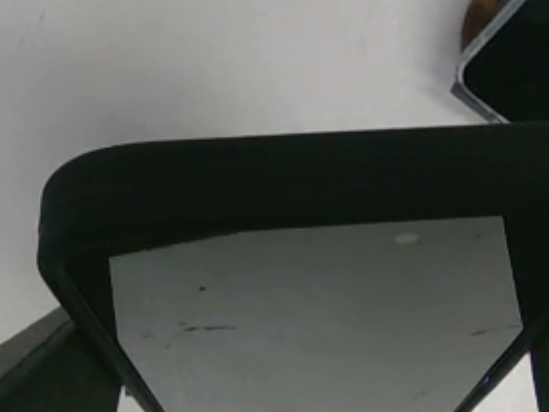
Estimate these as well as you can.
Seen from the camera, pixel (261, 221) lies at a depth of 0.089 m.
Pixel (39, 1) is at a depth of 0.369 m.
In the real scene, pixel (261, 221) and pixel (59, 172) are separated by 0.025 m, point to point.
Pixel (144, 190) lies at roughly 0.090 m from the camera.
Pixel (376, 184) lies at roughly 0.089 m from the camera.
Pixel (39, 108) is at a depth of 0.368 m.
